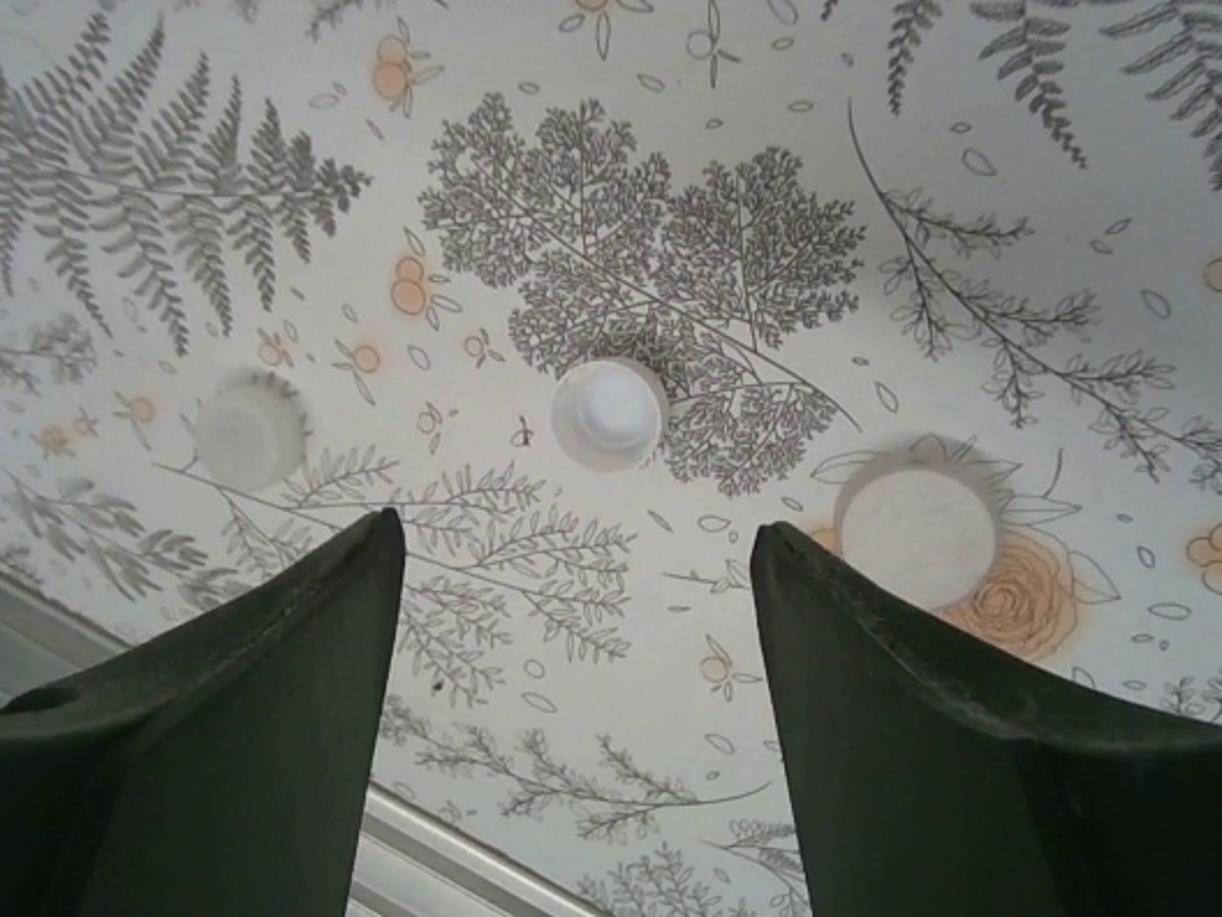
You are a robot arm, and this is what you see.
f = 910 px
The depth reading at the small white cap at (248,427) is 27.4 centimeters.
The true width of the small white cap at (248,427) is 3.4 centimeters.
